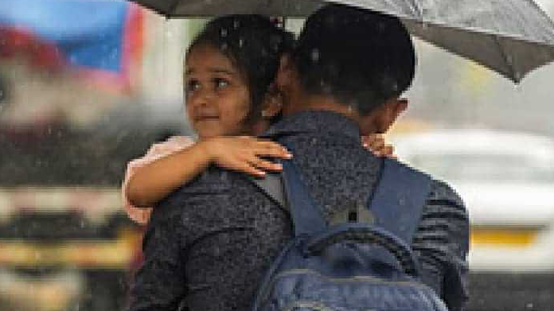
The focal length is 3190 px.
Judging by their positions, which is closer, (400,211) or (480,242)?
(400,211)

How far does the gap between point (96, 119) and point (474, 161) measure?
8.50m

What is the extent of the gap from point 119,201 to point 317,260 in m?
23.6

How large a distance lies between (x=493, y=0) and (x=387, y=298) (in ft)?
4.80

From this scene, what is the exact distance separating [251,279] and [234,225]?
0.36 feet

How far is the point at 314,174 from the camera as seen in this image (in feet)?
19.8

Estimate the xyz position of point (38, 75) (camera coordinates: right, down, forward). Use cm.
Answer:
(-234, -78, 3126)

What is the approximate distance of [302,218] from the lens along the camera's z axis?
5.85 metres

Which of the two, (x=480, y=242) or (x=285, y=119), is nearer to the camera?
(x=285, y=119)

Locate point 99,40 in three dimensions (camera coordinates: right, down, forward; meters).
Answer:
(-1.78, -1.15, 31.96)

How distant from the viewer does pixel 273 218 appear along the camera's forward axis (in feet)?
19.4

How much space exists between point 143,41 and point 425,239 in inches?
1043

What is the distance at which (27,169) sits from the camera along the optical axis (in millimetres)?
30696

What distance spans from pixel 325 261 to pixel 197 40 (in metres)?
1.23

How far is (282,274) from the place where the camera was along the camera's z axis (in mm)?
5649

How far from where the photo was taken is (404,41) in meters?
6.28

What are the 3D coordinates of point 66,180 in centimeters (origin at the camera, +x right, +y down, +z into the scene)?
(-201, 24, 3041)

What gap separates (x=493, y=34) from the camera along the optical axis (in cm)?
674

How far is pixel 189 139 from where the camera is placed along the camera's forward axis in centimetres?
740

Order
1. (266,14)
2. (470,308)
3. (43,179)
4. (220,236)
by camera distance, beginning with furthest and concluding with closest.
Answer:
(43,179) → (470,308) → (266,14) → (220,236)

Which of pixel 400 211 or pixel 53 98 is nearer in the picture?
pixel 400 211

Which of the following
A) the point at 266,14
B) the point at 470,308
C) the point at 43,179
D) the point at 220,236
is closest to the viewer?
the point at 220,236

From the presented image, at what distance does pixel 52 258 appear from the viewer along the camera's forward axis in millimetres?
30324
